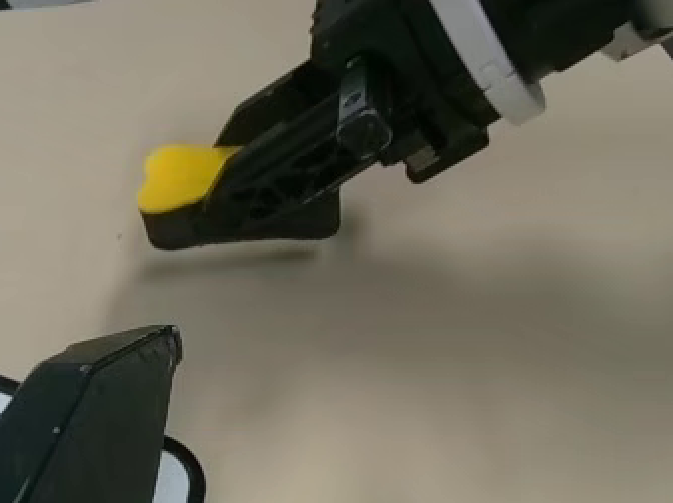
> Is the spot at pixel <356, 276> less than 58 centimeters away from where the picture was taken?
yep
